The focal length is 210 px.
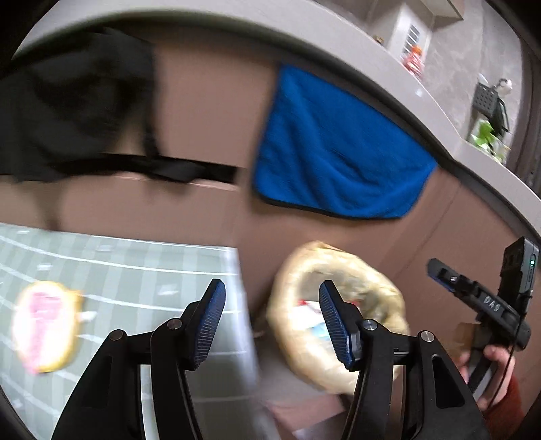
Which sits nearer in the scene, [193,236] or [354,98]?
[354,98]

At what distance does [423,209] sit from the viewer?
386mm

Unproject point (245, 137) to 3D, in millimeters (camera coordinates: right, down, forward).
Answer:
(-28, -102, 216)

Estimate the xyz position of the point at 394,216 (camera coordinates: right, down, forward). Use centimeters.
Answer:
(25.2, -2.5, 37.2)

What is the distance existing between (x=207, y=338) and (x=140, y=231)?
230mm

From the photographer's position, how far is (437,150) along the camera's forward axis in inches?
11.65

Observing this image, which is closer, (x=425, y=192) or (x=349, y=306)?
(x=349, y=306)

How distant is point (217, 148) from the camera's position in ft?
0.707

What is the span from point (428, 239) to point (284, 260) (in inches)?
13.26

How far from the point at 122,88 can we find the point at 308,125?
202 mm

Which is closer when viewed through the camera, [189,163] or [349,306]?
[349,306]

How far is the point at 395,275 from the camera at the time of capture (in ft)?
1.484

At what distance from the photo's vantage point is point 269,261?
35.6cm

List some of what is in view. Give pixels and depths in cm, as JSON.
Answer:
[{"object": "bin", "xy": [372, 273], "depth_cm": 35.8}, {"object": "green checked mat", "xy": [136, 267], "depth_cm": 21.8}]

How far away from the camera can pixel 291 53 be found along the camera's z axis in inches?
6.31

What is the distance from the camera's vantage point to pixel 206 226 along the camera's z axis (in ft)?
0.908

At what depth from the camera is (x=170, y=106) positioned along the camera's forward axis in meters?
0.169

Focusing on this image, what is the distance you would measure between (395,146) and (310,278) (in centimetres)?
25.9
